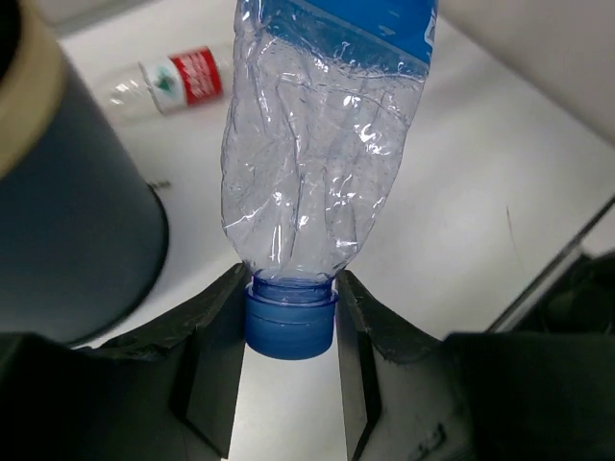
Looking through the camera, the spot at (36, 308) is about 29 centimetres away.
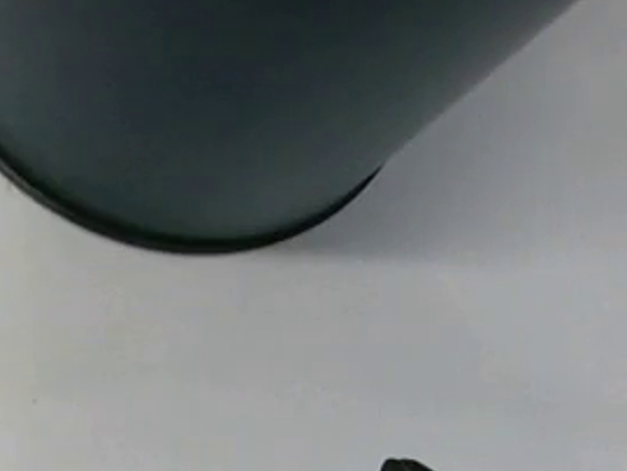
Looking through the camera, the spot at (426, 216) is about 44 centimetres away.
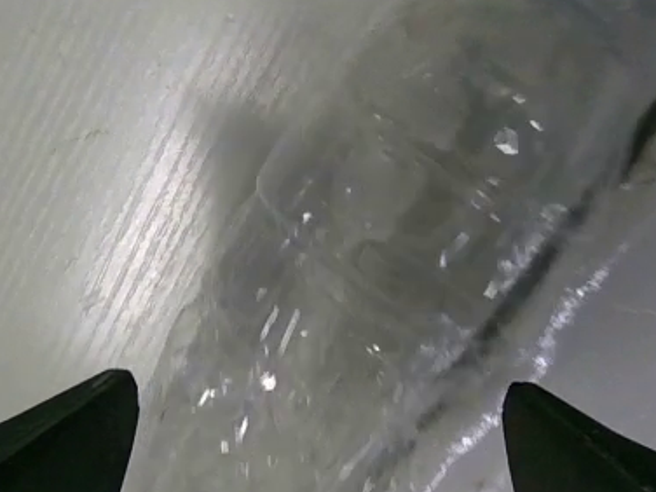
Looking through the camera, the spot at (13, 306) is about 19 centimetres away.
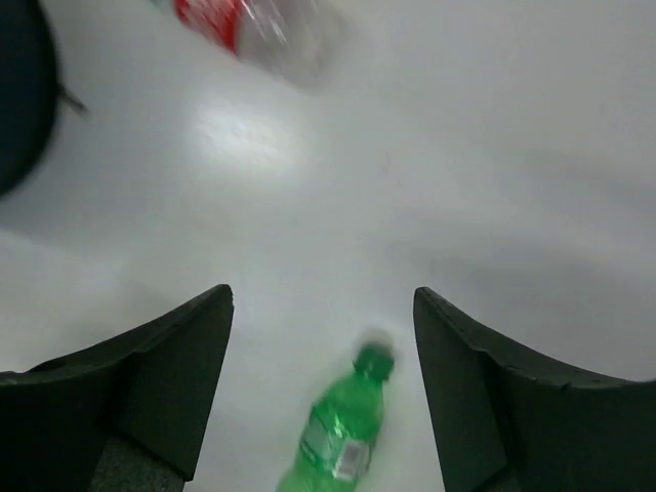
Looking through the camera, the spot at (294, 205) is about 33 centimetres away.
